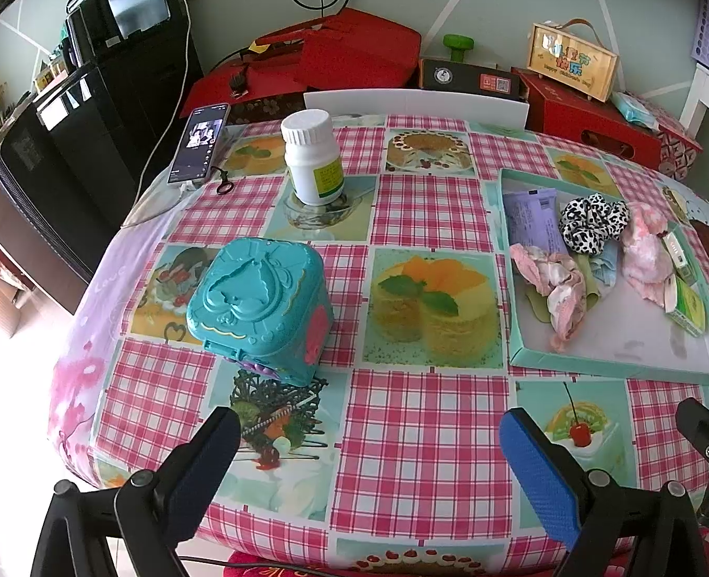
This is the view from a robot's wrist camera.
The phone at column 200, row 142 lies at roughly 0.43 meters from the camera.
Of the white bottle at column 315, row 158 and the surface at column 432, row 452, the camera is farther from the white bottle at column 315, row 158.
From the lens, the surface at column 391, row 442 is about 0.20 meters away.
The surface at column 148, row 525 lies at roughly 0.04 meters from the camera.
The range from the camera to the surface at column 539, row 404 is 0.20 meters.
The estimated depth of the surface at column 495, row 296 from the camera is 0.26 meters.
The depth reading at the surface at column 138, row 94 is 0.47 meters.
